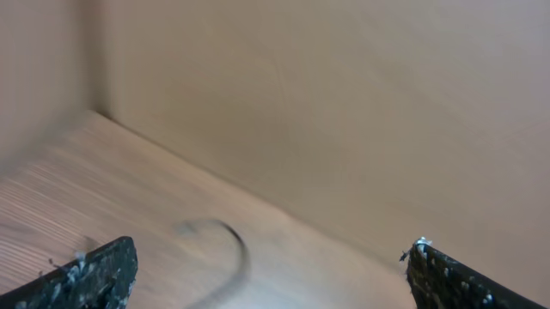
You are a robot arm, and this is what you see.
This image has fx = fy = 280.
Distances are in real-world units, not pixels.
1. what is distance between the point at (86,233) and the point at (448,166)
About 60.8 cm, straight-line.
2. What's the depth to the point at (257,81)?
Somewhere near 44.2 cm.
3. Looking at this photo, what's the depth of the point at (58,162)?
It's 52.2 cm away.
